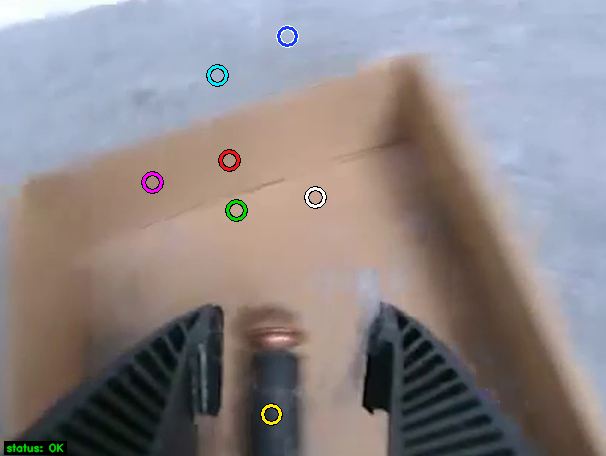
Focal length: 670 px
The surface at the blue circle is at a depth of 31.5 cm.
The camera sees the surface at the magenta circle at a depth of 25.6 cm.
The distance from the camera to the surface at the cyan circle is 31.2 cm.
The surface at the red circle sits 25.8 cm from the camera.
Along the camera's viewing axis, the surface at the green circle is 27.2 cm out.
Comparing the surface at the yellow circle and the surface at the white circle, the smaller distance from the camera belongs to the surface at the yellow circle.
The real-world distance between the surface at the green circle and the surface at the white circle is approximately 3.3 cm.
